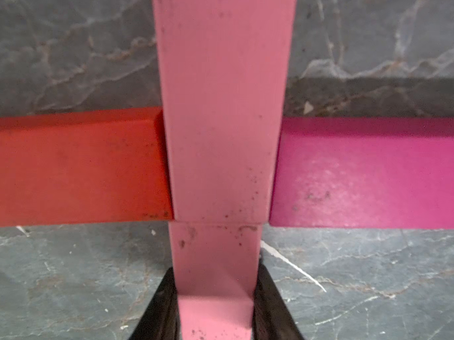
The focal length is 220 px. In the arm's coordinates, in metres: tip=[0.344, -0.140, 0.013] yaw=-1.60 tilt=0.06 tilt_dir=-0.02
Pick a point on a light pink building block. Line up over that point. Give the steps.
Light pink building block: pixel (216, 320)
Spot straight below the gripper: (216, 282)
Gap right in the image: about 0.000 m
Gap up in the image: about -0.002 m
Image right, in the arm's axes = (cos(yaw), sin(yaw)) = (cos(-1.60), sin(-1.60)) = (-0.029, -1.000)
Image up, in the arm's axes = (-sin(yaw), cos(yaw)) = (1.000, -0.029)
Move = gap right * image right + gap up * image up = 0.000 * (-0.029, -1.000) + (-0.002) * (1.000, -0.029) = (-0.002, 0.000) m
Goal = tip + move = (0.344, -0.140) + (-0.002, 0.000) = (0.342, -0.140) m
Length of the move = sqrt((-0.002)^2 + 0.000^2) = 0.002 m
Already lined up (within 0.02 m)? 0.002 < 0.02, so yes
